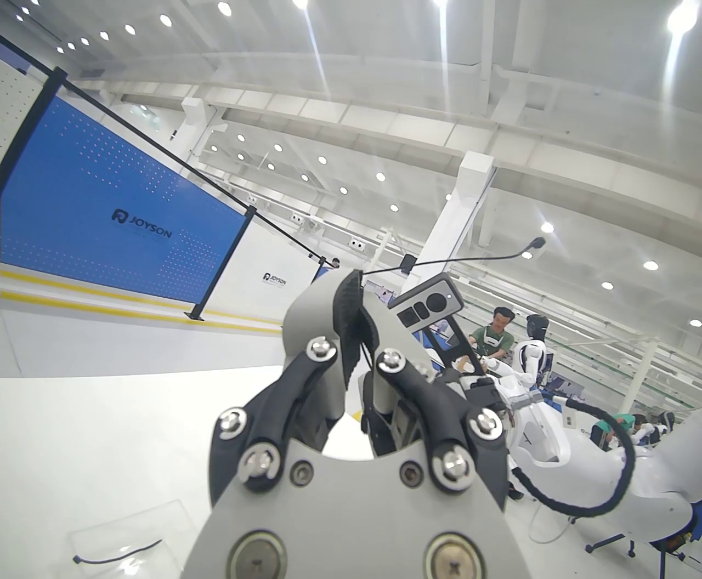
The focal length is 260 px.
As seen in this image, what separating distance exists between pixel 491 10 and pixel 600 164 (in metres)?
2.570

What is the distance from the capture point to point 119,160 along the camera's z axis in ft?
4.797

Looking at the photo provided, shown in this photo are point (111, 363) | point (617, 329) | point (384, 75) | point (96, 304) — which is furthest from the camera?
point (617, 329)

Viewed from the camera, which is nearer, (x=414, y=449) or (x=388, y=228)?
(x=414, y=449)

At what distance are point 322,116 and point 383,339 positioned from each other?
5574 millimetres

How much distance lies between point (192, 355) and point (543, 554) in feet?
8.383

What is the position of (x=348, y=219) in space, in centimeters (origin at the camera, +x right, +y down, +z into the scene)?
(-19.4, -158.8, 594.2)

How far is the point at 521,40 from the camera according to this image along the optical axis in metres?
2.951

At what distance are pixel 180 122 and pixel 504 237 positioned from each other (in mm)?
6882

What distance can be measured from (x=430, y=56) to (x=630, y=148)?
313.1cm

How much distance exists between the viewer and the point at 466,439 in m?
0.068

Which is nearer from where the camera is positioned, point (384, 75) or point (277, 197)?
point (384, 75)

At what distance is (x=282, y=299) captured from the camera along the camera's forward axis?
3.284m

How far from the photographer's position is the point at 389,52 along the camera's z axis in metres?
3.757

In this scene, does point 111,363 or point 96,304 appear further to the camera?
point 96,304

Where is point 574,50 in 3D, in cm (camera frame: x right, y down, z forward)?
(258.9, -285.4, 276.6)

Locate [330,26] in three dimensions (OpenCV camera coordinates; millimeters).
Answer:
(-408, -3869, 3633)

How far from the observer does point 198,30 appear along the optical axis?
3.746 metres

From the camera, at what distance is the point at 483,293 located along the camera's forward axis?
217.34 inches

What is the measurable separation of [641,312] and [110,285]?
7.386 metres

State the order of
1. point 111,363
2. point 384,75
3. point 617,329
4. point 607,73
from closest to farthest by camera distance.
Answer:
point 111,363
point 607,73
point 384,75
point 617,329

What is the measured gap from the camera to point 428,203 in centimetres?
536.7

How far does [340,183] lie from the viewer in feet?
19.105
